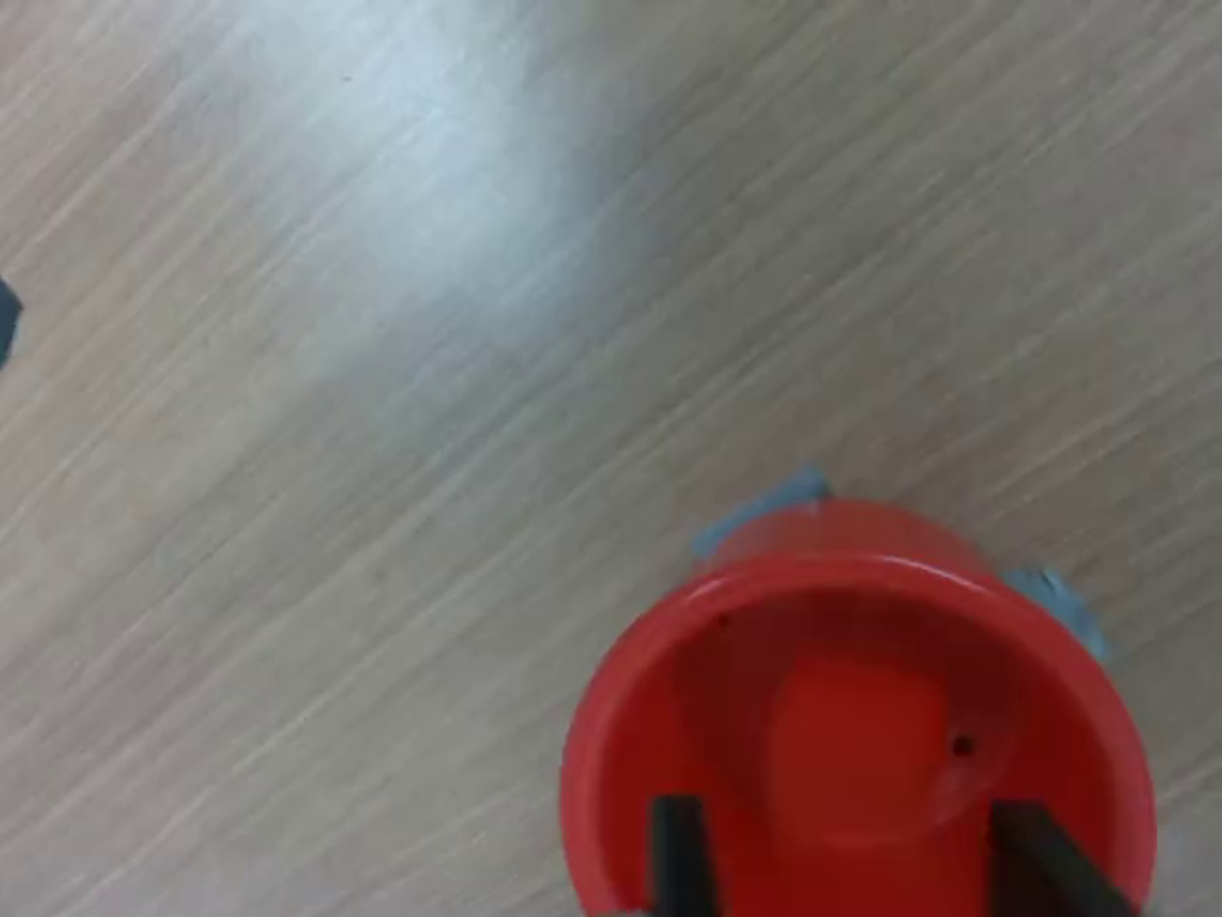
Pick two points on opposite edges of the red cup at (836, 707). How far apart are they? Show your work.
Actual size ≈ 8.7 cm
Opposite edges: (579, 707), (1123, 707)
Apparent size = 1123 - 579 = 544 px
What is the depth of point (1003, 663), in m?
0.25
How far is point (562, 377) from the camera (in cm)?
26.3
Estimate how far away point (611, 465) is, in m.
0.27
